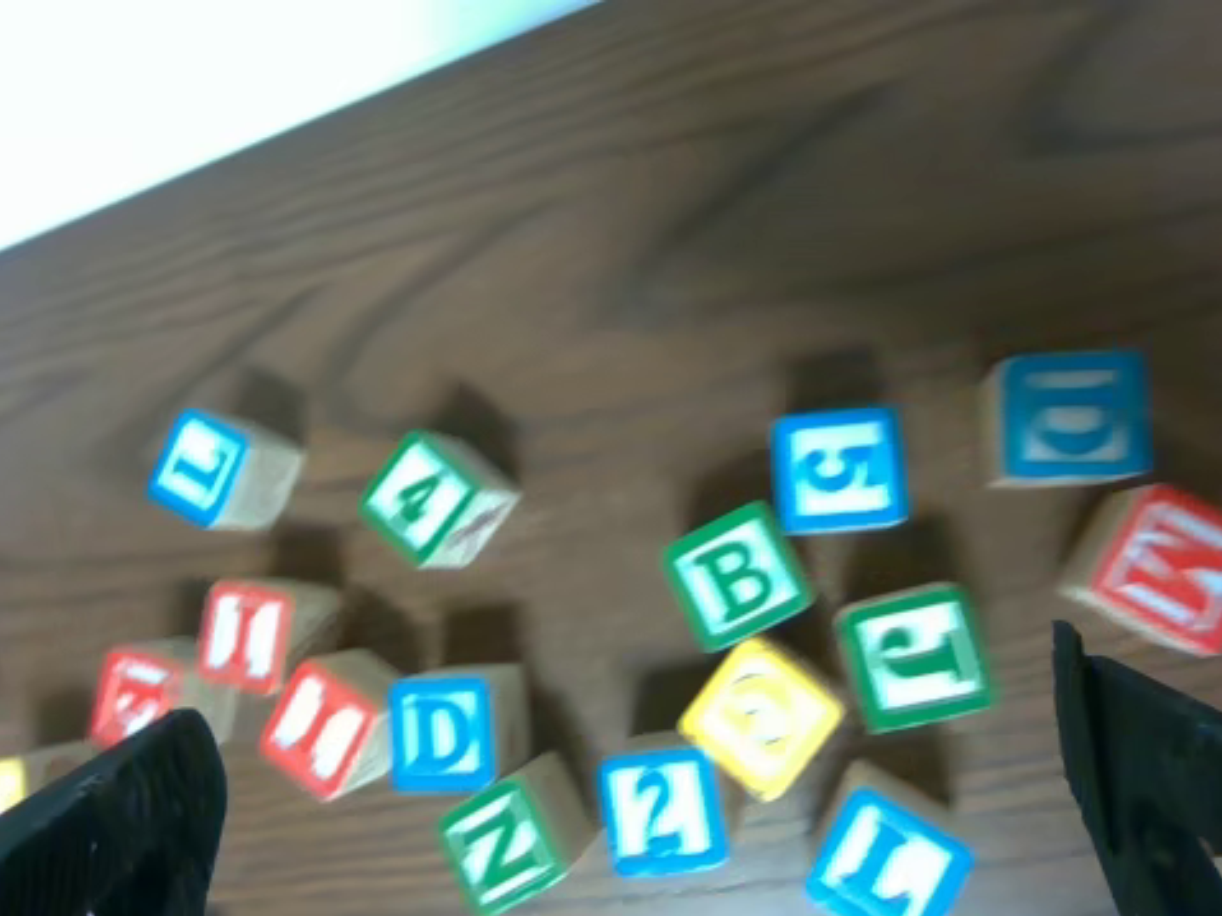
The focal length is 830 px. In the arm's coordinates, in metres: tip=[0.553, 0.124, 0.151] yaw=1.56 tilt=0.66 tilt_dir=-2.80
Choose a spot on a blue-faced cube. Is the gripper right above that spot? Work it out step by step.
Blue-faced cube: pixel (1067, 399)
Where the gripper would land: (743, 678)
Error right in the image ≈ 0.081 m
Error up in the image ≈ 0.068 m
Image right, in the arm's axes = (cos(yaw), sin(yaw)) = (cos(1.56), sin(1.56)) = (0.011, 1.000)
Image up, in the arm's axes = (-sin(yaw), cos(yaw)) = (-1.000, 0.011)
Move = error right · image right + error up · image up = 0.081 · (0.011, 1.000) + 0.068 · (-1.000, 0.011) = (-0.067, 0.082) m
Goal = tip + move = (0.553, 0.124) + (-0.067, 0.082) = (0.486, 0.206) m
Distance to move = √((-0.067)² + 0.082²) = 0.106 m
Lined up (within 0.02 m)? 0.106 ≥ 0.02, so no
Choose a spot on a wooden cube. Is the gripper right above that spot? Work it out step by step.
Wooden cube: pixel (325, 741)
Where the gripper would land: (743, 678)
Error right in the image ≈ -0.122 m
Error up in the image ≈ -0.020 m
Image right, in the arm's axes = (cos(yaw), sin(yaw)) = (cos(1.56), sin(1.56)) = (0.011, 1.000)
Image up, in the arm's axes = (-sin(yaw), cos(yaw)) = (-1.000, 0.011)
Move = error right · image right + error up · image up = -0.122 · (0.011, 1.000) + (-0.020) · (-1.000, 0.011) = (0.019, -0.122) m
Goal = tip + move = (0.553, 0.124) + (0.019, -0.122) = (0.572, 0.002) m
Distance to move = √(0.019² + (-0.122)²) = 0.123 m
Lined up (within 0.02 m)? 0.123 ≥ 0.02, so no
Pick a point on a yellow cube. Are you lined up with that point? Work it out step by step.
Yellow cube: pixel (761, 718)
Where the gripper would land: (743, 678)
Error right in the image ≈ 0.004 m
Error up in the image ≈ -0.010 m
Image right, in the arm's axes = (cos(yaw), sin(yaw)) = (cos(1.56), sin(1.56)) = (0.011, 1.000)
Image up, in the arm's axes = (-sin(yaw), cos(yaw)) = (-1.000, 0.011)
Move = error right · image right + error up · image up = 0.004 · (0.011, 1.000) + (-0.010) · (-1.000, 0.011) = (0.010, 0.004) m
Goal = tip + move = (0.553, 0.124) + (0.010, 0.004) = (0.563, 0.128) m
Distance to move = √(0.010² + 0.004²) = 0.011 m
Lined up (within 0.02 m)? 0.011 < 0.02, so yes
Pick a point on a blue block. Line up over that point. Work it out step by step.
Blue block: pixel (835, 447)
Where the gripper would land: (743, 678)
Error right in the image ≈ 0.025 m
Error up in the image ≈ 0.058 m
Image right, in the arm's axes = (cos(yaw), sin(yaw)) = (cos(1.56), sin(1.56)) = (0.011, 1.000)
Image up, in the arm's axes = (-sin(yaw), cos(yaw)) = (-1.000, 0.011)
Move = error right · image right + error up · image up = 0.025 · (0.011, 1.000) + 0.058 · (-1.000, 0.011) = (-0.058, 0.026) m
Goal = tip + move = (0.553, 0.124) + (-0.058, 0.026) = (0.495, 0.150) m
Distance to move = √((-0.058)² + 0.026²) = 0.064 m
Lined up already (within 0.02 m)? 0.064 ≥ 0.02, so no
